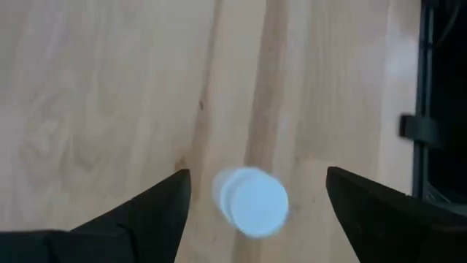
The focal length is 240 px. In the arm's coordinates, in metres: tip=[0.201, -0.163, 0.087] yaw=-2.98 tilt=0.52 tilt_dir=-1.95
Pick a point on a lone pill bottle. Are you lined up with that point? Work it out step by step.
Lone pill bottle: at (250, 202)
Going straight down, the gripper lands at: (213, 166)
Offset right in the picture ≈ 0.009 m
Offset up in the picture ≈ -0.019 m
Picture right, in the arm's axes = (cos(yaw), sin(yaw)) = (cos(-2.98), sin(-2.98)) = (-0.987, -0.161)
Picture up, in the arm's axes = (-sin(yaw), cos(yaw)) = (0.161, -0.987)
Move = offset right * picture right + offset up * picture up = 0.009 * (-0.987, -0.161) + (-0.019) * (0.161, -0.987) = (-0.012, 0.017) m
Goal = tip + move = (0.201, -0.163) + (-0.012, 0.017) = (0.189, -0.146) m
Distance to move = sqrt((-0.012)^2 + 0.017^2) = 0.021 m
Lined up (within 0.02 m)? 0.021 >= 0.02, so no
